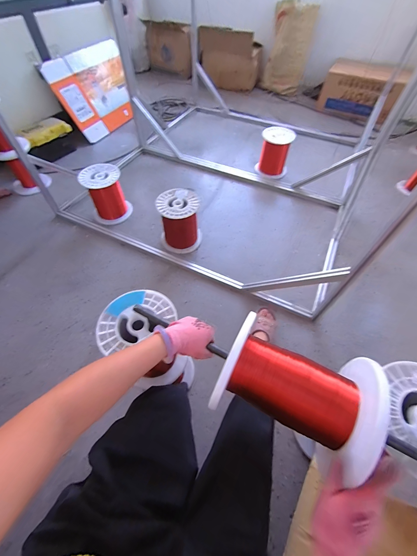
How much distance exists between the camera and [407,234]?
129.8cm

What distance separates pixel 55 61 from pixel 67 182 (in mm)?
835

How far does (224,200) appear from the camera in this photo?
1.42 m

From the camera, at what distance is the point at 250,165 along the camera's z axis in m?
1.63

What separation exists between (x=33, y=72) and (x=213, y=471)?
228.5cm

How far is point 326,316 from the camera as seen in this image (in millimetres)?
1031

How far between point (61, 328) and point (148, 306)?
2.073 ft

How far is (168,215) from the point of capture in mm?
1032

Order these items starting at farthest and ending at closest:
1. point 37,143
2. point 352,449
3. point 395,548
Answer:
1. point 37,143
2. point 395,548
3. point 352,449

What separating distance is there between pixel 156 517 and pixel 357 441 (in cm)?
33.6

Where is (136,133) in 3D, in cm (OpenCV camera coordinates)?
(-50.6, -101.1, 167.5)

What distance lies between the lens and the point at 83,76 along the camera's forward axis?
1.66 metres

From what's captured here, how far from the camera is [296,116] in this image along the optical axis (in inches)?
87.13

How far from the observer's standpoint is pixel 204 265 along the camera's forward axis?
119.0 cm

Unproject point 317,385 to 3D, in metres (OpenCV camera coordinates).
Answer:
(0.179, 0.176, 0.391)

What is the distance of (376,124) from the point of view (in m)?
1.57

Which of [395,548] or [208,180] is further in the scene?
[208,180]

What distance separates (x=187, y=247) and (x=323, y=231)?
733 mm

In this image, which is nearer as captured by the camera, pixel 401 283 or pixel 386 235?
pixel 386 235

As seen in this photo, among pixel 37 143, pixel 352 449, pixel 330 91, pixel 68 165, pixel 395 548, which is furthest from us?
pixel 330 91

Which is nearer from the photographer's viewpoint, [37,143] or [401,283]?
[401,283]

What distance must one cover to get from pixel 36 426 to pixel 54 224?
1326 mm

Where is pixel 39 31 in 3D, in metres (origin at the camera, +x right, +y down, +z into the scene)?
(-1.011, -1.471, 1.425)
